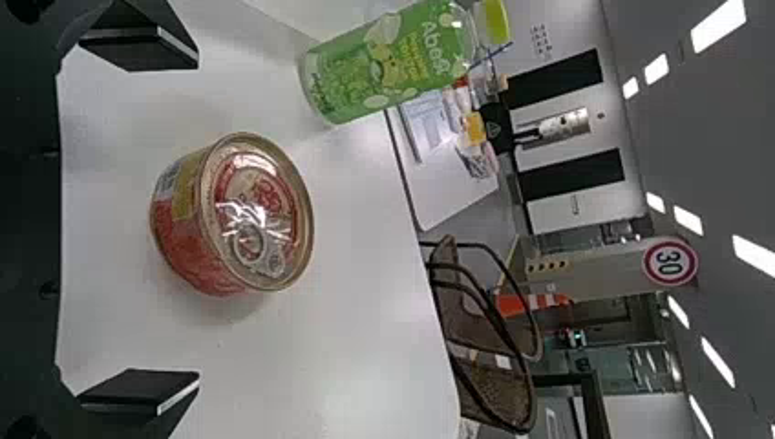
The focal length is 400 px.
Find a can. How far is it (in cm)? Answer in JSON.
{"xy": [233, 224], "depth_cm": 17.2}
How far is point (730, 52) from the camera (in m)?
3.418
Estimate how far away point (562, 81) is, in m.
7.267
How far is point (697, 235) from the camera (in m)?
4.716
